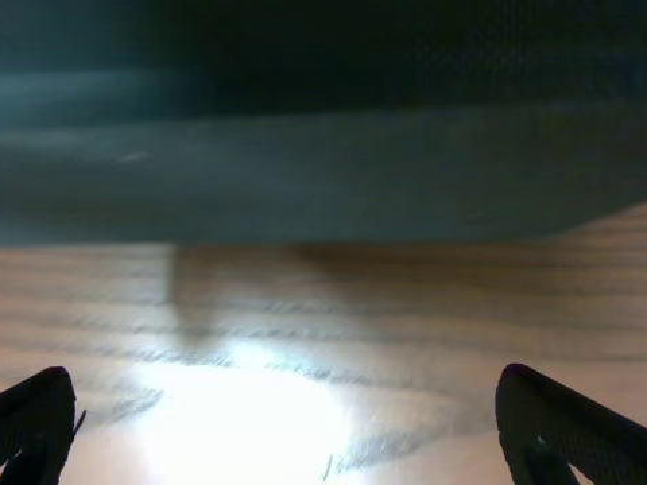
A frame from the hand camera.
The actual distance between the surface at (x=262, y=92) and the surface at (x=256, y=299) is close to 61 mm.
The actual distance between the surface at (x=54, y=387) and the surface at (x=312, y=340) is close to 71 mm.
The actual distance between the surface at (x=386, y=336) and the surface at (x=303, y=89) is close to 76 mm.
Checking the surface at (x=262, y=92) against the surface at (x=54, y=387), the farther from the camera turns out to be the surface at (x=262, y=92).
